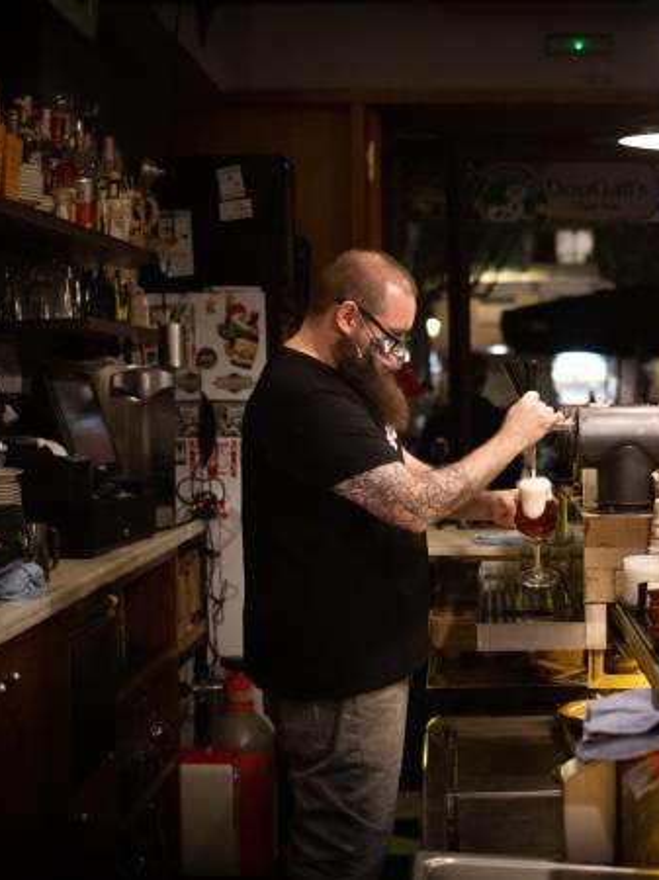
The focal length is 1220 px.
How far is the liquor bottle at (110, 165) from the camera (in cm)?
423.8
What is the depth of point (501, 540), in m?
3.805
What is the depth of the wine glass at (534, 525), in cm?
285.7
